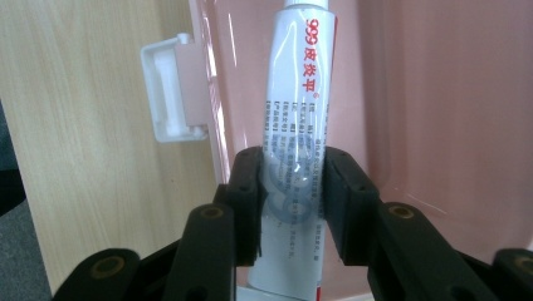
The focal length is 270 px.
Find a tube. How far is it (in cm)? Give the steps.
Pixel: (285, 272)
Edges: (262, 144), (324, 150)
Size in the image = sqrt((324 - 262)^2 + (150 - 144)^2) = 62 px
True size ≈ 1.8 cm
Distance from the camera = focal length * true size / size in the image = 270 * 1.8 / 62 = 7.8 cm
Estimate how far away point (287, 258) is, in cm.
8.2
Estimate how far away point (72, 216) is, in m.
0.238
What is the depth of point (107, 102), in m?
0.224
